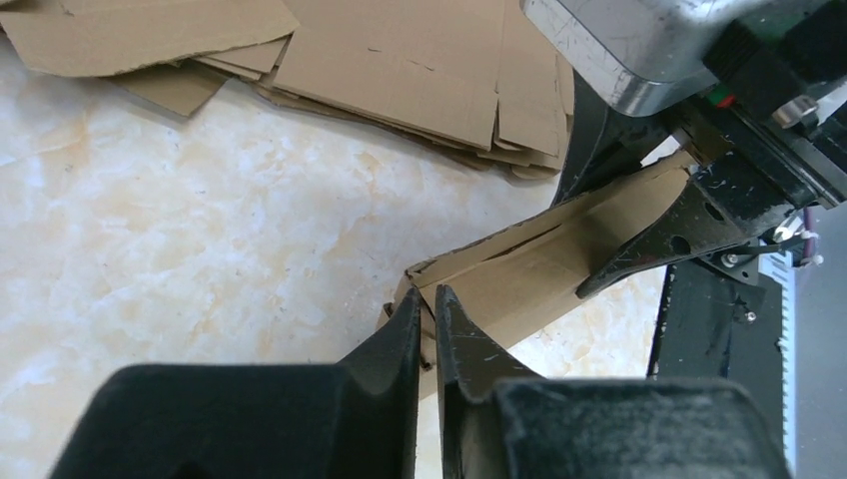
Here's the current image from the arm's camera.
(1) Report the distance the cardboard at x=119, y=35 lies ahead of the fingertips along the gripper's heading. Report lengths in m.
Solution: 0.221
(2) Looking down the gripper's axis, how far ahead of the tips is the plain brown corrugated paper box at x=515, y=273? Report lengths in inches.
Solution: 1.0
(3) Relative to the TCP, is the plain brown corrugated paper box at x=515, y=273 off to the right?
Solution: yep
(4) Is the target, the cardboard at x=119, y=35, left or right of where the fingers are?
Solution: left
